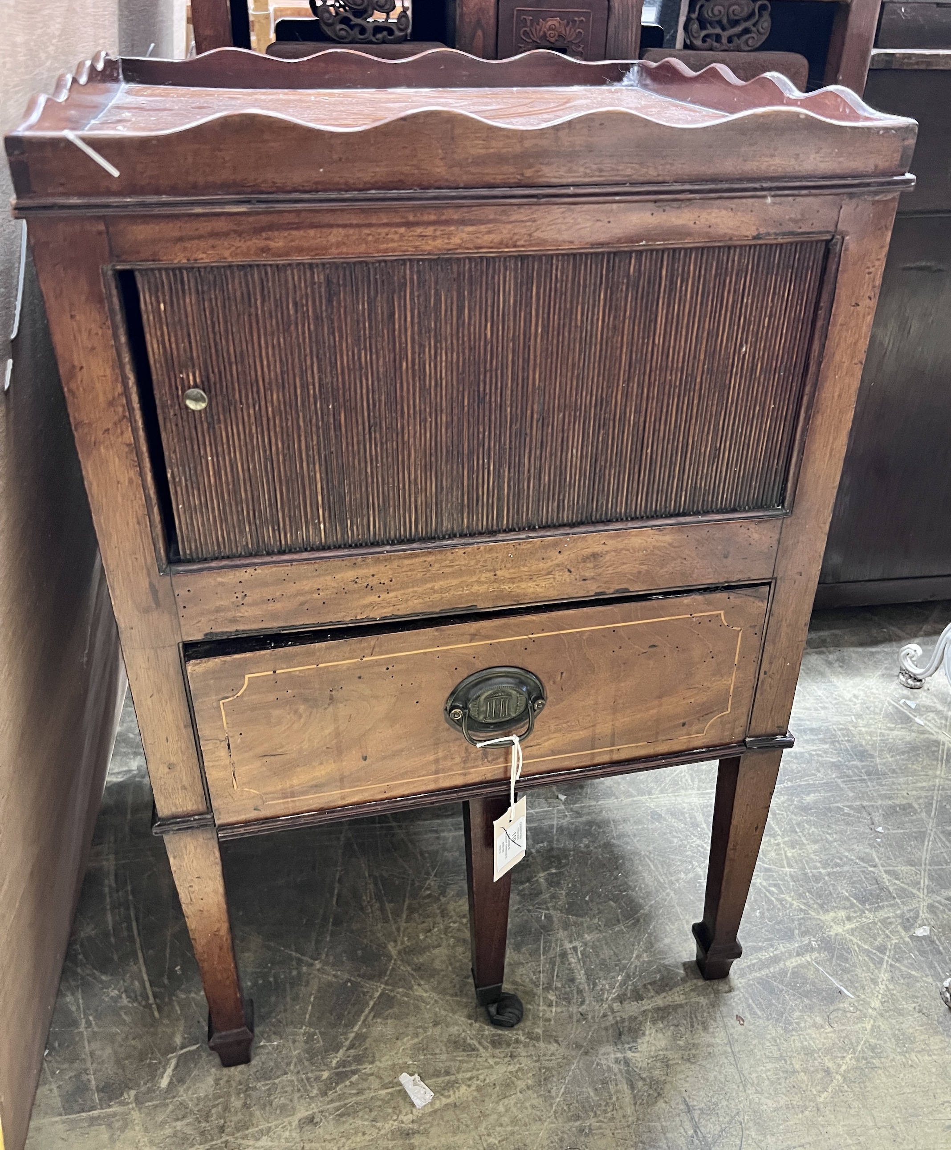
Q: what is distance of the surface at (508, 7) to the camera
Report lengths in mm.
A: 1296 millimeters.
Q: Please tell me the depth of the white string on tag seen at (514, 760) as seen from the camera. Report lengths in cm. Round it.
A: 113 centimeters.
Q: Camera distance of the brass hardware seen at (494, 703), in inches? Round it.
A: 43 inches.
